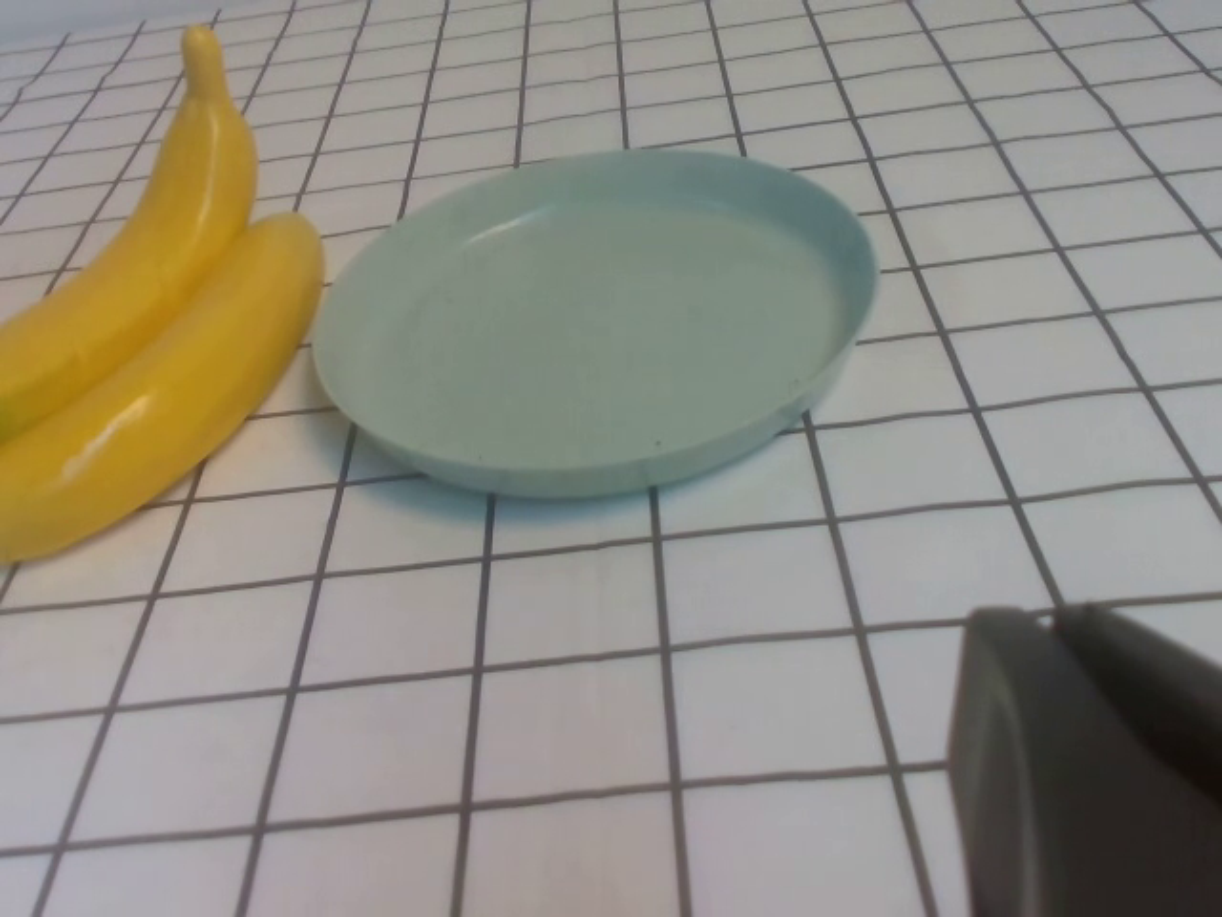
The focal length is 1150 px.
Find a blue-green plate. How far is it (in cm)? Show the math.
Pixel: (594, 316)
Opposite edges: (313, 361), (874, 290)
Span in the image = sqrt((874 - 313)^2 + (361 - 290)^2) = 565 px
Real span: about 18.4 cm
Distance from the camera = focal length * real span / span in the image = 1150 * 18.4 / 565 = 37.5 cm
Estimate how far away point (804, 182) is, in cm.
42.3
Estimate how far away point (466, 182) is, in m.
0.504
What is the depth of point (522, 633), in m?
0.302
